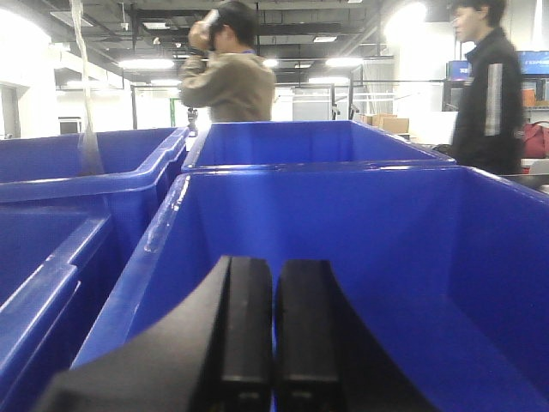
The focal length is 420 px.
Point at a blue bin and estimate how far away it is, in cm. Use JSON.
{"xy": [341, 141], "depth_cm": 98.9}
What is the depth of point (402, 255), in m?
0.531
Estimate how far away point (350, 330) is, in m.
0.087
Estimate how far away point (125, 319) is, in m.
0.212
